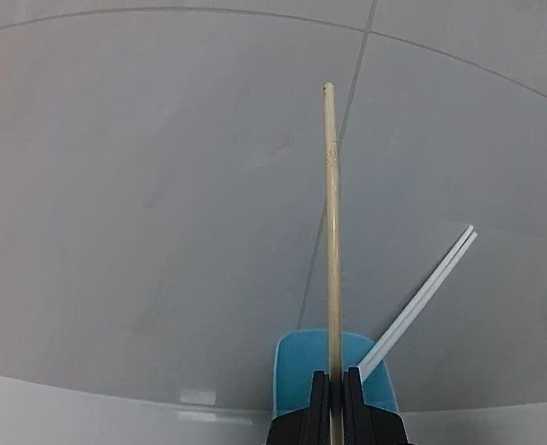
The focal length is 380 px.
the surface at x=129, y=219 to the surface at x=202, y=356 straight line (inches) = 5
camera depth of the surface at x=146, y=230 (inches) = 10
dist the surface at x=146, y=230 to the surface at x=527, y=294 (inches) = 12
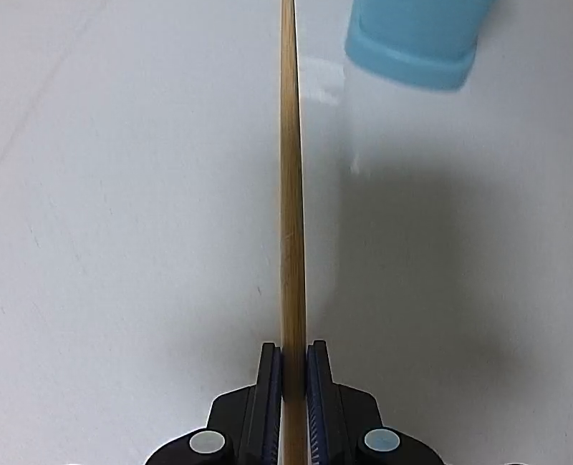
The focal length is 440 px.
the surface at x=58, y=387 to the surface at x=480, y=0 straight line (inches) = 10
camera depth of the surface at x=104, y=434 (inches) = 6
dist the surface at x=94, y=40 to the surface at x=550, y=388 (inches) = 13
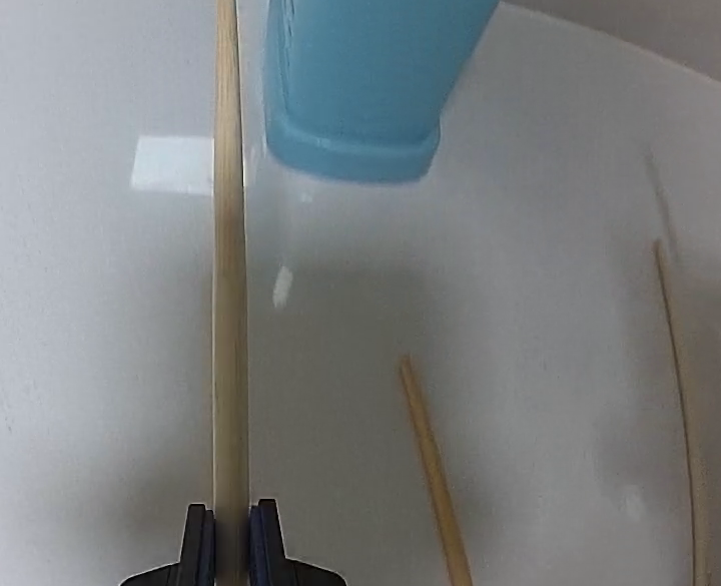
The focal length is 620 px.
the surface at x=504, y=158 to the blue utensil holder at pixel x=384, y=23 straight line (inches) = 6
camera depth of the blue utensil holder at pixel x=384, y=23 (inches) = 8
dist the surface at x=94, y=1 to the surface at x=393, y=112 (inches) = 8
